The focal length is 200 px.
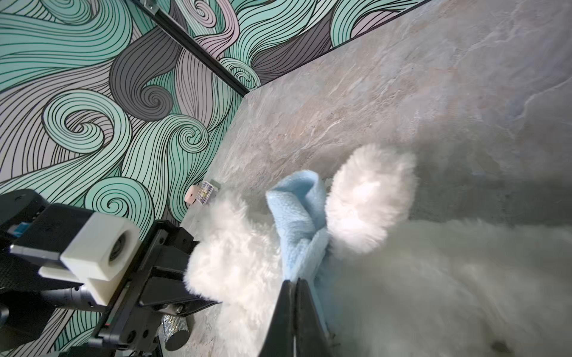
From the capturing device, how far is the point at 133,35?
2.016 ft

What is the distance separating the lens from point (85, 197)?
56.6cm

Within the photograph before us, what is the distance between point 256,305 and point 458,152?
0.230 meters

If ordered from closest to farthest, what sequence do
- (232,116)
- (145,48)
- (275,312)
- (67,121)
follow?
(275,312), (67,121), (145,48), (232,116)

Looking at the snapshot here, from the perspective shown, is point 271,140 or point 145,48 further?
point 145,48

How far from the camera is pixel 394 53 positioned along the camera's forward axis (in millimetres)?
330

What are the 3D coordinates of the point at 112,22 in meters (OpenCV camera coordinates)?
(-0.528, -0.415, 0.583)

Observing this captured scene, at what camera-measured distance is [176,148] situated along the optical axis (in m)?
0.706

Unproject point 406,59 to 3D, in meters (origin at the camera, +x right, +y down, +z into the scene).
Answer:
(0.170, -0.166, 0.306)

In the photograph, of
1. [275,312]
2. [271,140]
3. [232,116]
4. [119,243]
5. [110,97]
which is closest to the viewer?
[275,312]

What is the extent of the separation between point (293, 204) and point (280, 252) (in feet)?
0.108

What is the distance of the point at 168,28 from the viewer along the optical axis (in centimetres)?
66.0

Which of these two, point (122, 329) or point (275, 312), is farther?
point (122, 329)

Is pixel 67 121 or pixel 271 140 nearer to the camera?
pixel 271 140

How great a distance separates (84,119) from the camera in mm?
557

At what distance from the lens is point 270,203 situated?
5.67 inches

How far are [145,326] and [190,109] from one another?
69.9 centimetres

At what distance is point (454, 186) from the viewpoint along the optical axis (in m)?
0.195

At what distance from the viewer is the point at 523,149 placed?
17.2 cm

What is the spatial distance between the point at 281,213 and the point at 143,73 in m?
0.760

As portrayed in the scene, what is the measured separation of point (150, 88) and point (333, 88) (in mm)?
607

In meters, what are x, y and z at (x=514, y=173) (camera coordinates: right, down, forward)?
(0.186, -0.002, 0.170)

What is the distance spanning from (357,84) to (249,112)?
1.377 feet
